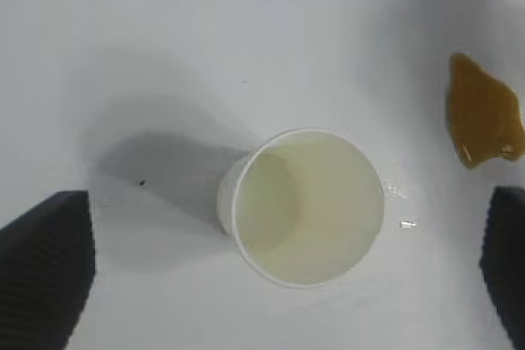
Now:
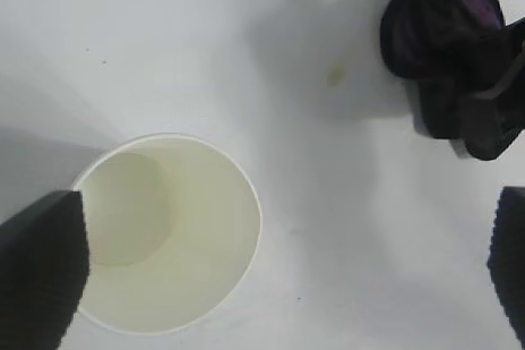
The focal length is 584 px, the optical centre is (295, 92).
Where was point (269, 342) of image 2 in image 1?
[388, 321]
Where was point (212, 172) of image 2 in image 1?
[338, 164]
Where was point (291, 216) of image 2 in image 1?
[400, 210]
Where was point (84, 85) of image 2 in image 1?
[227, 99]
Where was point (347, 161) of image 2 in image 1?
[447, 161]
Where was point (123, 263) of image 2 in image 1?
[264, 246]
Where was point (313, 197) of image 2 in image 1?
[419, 193]
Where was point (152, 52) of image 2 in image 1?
[278, 70]
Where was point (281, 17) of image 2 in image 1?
[381, 36]
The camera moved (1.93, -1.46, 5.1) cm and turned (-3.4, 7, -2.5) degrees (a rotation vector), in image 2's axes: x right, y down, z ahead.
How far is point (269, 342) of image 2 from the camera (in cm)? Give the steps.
In image 1: (388, 321)
Lens distortion: small
With the camera's turn undone = (388, 321) rotated by (3.4, -7, 2.5) degrees = (306, 282)
Parallax in y = 282 − 342 = -60 px
Pixels from centre = 282 − 92 = 190 px
Depth = (focal length × move down − pixels from centre × move ahead) ÷ parallax = (584 × (-1.46) − 190 × 5.1) ÷ (-60) = (-852.64 − 969) ÷ (-60) = -1821.64 ÷ (-60) = 30.4 cm
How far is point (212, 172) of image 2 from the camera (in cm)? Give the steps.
In image 1: (338, 164)
Lens distortion: small
With the camera's turn undone = (338, 164) rotated by (3.4, -7, 2.5) degrees = (264, 129)
Parallax in x = 264 − 212 = 52 px
Pixels from centre = 264 − 295 = -31 px
Depth = (focal length × move right − pixels from centre × move ahead) ÷ parallax = (584 × 1.93 − (-31) × 5.1) ÷ 52 = (1127.12 − (-158.1)) ÷ 52 = 1285.22 ÷ 52 = 24.7 cm
